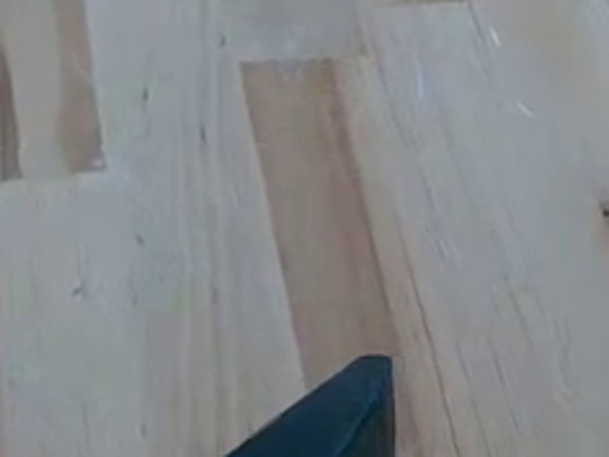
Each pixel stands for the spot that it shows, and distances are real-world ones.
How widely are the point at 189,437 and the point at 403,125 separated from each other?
12.0cm

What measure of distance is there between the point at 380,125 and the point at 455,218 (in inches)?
1.58

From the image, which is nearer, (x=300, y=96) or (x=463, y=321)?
(x=463, y=321)

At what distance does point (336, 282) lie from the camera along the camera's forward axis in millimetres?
251

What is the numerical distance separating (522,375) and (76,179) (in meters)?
0.143

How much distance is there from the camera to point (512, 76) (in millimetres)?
291

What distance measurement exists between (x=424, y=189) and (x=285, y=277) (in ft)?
0.178

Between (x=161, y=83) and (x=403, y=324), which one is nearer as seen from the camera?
(x=403, y=324)

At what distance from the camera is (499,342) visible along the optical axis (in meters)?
0.248

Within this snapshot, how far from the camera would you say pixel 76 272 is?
24.6 centimetres

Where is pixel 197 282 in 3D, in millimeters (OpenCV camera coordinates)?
(-29, 16, 248)

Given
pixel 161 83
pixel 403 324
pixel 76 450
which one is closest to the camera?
pixel 76 450

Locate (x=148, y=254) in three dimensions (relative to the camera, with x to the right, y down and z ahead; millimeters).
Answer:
(-43, 8, 250)

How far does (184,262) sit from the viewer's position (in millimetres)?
250

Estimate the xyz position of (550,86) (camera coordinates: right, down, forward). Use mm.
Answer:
(88, -51, 291)

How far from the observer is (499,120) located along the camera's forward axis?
0.927ft

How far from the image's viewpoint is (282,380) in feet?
0.780

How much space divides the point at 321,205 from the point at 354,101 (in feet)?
0.133

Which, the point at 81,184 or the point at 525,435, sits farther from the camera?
the point at 81,184

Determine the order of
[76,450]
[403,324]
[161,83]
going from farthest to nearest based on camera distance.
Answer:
[161,83] > [403,324] > [76,450]

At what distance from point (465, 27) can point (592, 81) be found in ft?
0.165

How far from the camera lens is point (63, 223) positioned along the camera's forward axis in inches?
9.91

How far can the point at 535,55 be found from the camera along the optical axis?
29.7 cm
